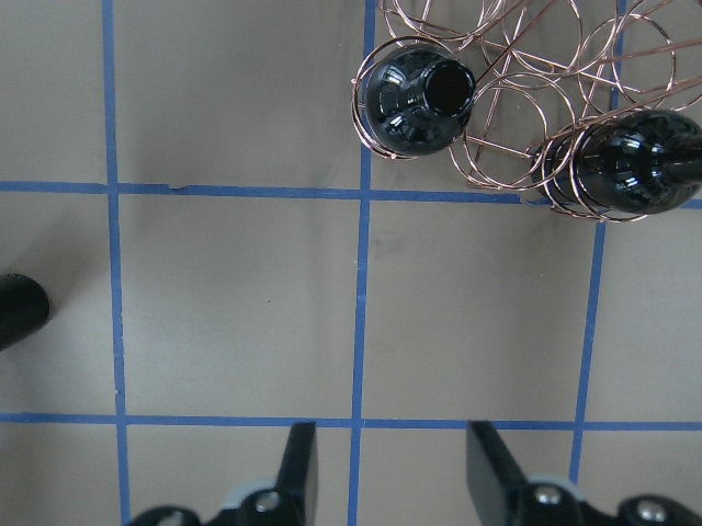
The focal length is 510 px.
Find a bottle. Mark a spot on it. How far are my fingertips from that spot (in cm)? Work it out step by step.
Where the fingertips would meet: at (390, 446), depth ≈ 16.0 cm
Bottle: at (418, 93), depth ≈ 24.7 cm
Forward = object depth - fingertip depth = 24.7 - 16.0 = 8.7 cm
Right of the fingertips ≈ 2.0 cm
Down from the fingertips ≈ -14.0 cm
Distance = √(forward² + right² + down²) = √(8.7² + 2.0² + (-14.0)²) = 16.6 cm
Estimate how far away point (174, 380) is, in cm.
52.6
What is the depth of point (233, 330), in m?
0.519
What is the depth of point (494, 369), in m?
0.531
